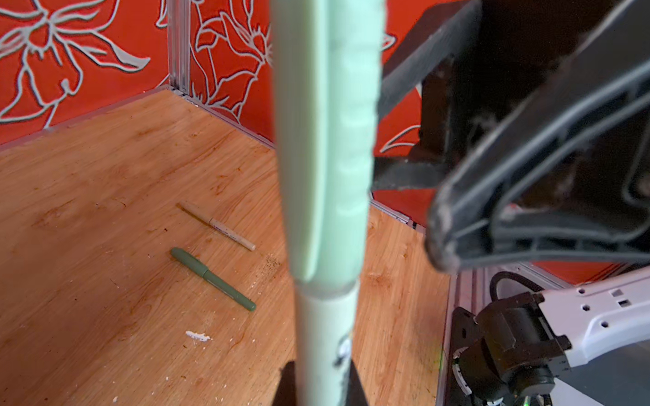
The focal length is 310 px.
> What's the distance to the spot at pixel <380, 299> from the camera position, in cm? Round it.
It's roughly 48 centimetres from the lens.
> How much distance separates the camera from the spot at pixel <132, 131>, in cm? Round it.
56 centimetres or so.
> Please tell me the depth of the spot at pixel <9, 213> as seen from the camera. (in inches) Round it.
About 15 inches.
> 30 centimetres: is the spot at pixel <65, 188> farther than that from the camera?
Yep.
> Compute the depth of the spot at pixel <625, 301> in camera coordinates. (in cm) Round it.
Estimated at 32 centimetres.
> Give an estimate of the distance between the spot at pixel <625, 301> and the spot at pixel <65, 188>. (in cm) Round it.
About 70 centimetres, straight-line.
